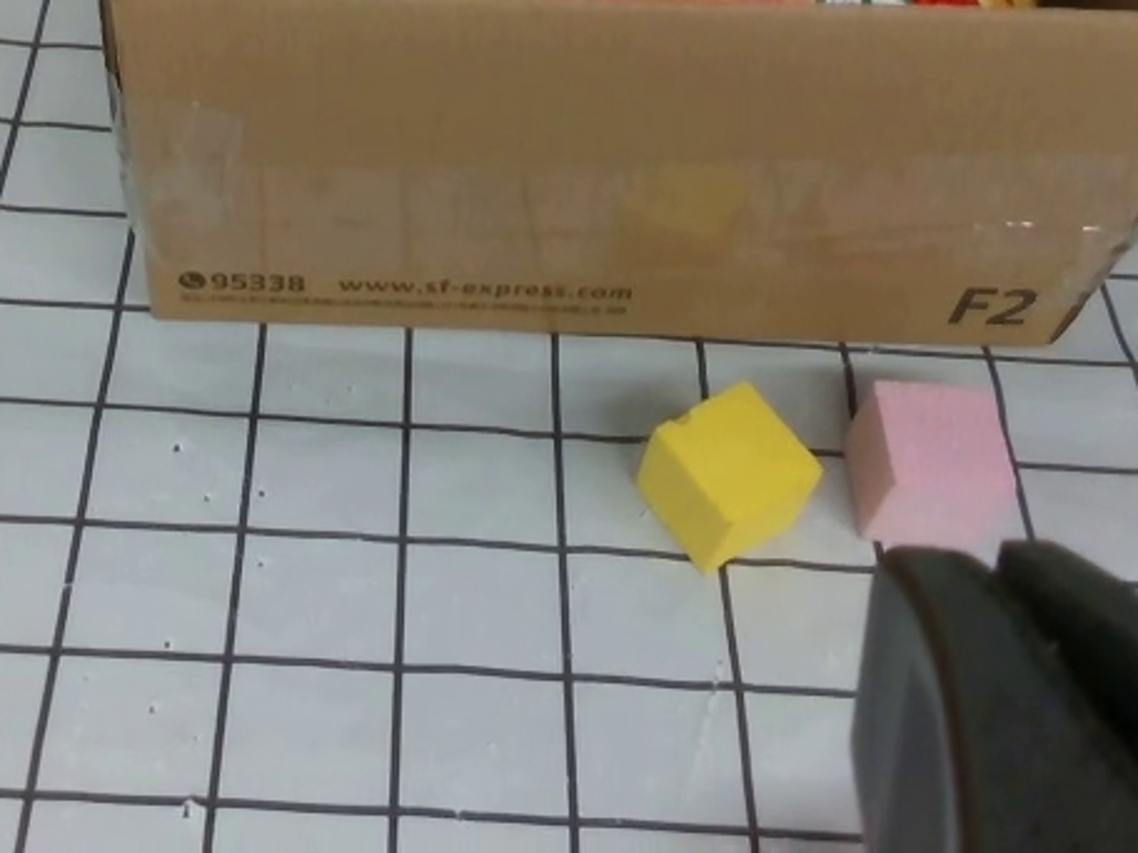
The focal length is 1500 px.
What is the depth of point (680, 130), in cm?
41.6
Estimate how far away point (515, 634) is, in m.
0.437
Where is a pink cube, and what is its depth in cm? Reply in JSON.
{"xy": [929, 447], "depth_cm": 44.1}
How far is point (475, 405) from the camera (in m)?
0.484
